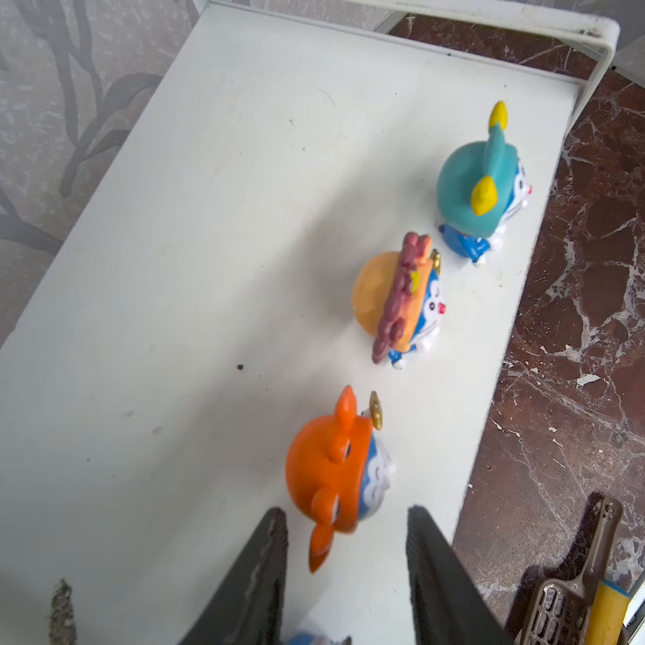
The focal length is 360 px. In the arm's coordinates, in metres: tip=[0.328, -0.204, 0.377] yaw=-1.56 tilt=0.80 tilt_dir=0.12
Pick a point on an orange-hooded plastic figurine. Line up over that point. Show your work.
Orange-hooded plastic figurine: at (340, 466)
Spot straight below the gripper: (344, 530)
Offset right in the picture ~ 0.001 m
Offset up in the picture ~ 0.015 m
Picture right, in the arm's axes = (cos(yaw), sin(yaw)) = (cos(-1.56), sin(-1.56)) = (0.011, -1.000)
Picture up, in the arm's axes = (-sin(yaw), cos(yaw)) = (1.000, 0.011)
Move = offset right * picture right + offset up * picture up = 0.001 * (0.011, -1.000) + 0.015 * (1.000, 0.011) = (0.015, -0.001) m
Target = tip + move = (0.328, -0.204) + (0.015, -0.001) = (0.343, -0.205) m
Length of the move = sqrt(0.015**2 + (-0.001)**2) = 0.015 m
Already lined up (within 0.02 m)? 0.015 < 0.02, so yes
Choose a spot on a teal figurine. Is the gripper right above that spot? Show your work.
Teal figurine: at (484, 191)
Spot straight below the gripper: (344, 530)
Offset right in the picture ~ 0.042 m
Offset up in the picture ~ 0.082 m
Picture right, in the arm's axes = (cos(yaw), sin(yaw)) = (cos(-1.56), sin(-1.56)) = (0.011, -1.000)
Picture up, in the arm's axes = (-sin(yaw), cos(yaw)) = (1.000, 0.011)
Move = offset right * picture right + offset up * picture up = 0.042 * (0.011, -1.000) + 0.082 * (1.000, 0.011) = (0.082, -0.041) m
Target = tip + move = (0.328, -0.204) + (0.082, -0.041) = (0.410, -0.245) m
Length of the move = sqrt(0.082**2 + (-0.041)**2) = 0.092 m
Lined up (within 0.02 m)? 0.092 >= 0.02, so no
